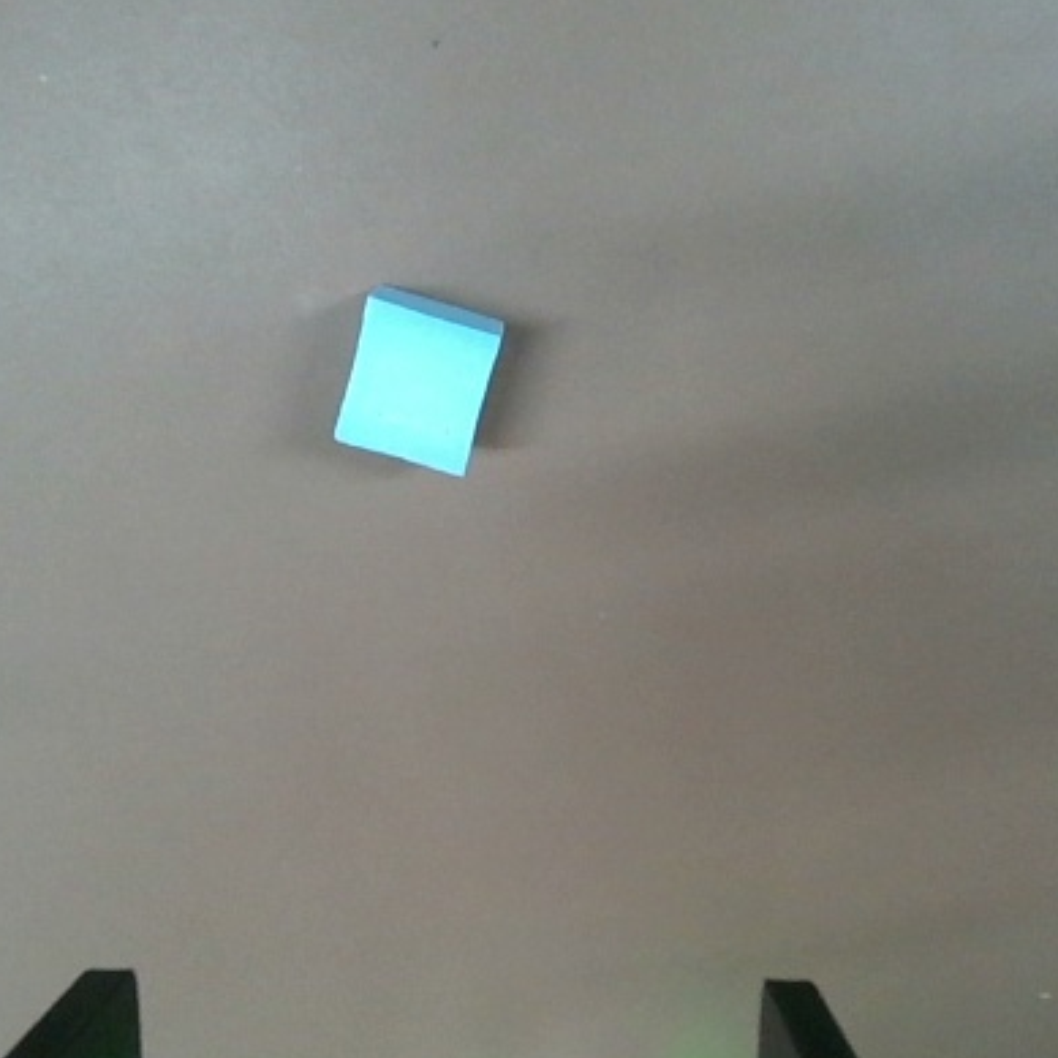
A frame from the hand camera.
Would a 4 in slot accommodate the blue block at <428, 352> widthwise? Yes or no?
yes
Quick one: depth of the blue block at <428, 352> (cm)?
43.6
